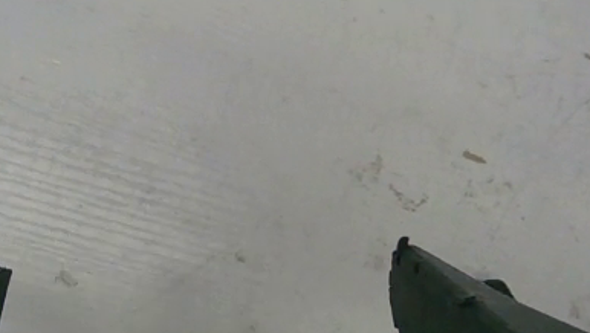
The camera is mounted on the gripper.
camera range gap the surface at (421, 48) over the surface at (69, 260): 71 mm
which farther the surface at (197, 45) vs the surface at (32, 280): the surface at (197, 45)
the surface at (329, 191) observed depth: 296 mm
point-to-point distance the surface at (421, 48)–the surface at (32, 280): 204 mm
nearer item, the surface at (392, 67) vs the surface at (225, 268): the surface at (225, 268)
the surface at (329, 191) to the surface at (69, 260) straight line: 115 mm
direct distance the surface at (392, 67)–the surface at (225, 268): 122 mm
